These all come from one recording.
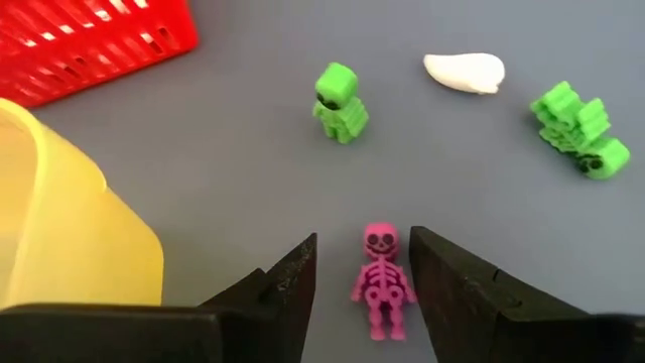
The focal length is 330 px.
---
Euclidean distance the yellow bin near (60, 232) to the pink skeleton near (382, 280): 8 centimeters
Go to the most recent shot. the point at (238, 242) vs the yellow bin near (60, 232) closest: The yellow bin near (60, 232)
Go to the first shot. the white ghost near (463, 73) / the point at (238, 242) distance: 10 centimeters
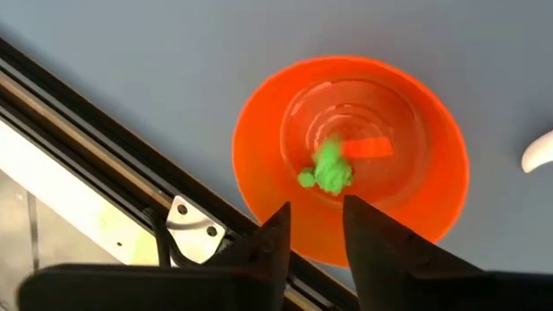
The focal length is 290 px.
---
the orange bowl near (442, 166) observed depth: 15 centimeters
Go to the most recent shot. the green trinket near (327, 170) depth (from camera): 18 centimeters
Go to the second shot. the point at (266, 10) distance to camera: 17 centimeters
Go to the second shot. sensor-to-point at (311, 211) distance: 19 centimeters
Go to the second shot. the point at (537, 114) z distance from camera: 14 centimeters
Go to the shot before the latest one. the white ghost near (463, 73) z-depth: 12 centimeters
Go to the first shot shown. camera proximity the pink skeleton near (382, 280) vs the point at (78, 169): The point at (78, 169)
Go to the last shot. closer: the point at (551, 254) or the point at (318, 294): The point at (551, 254)
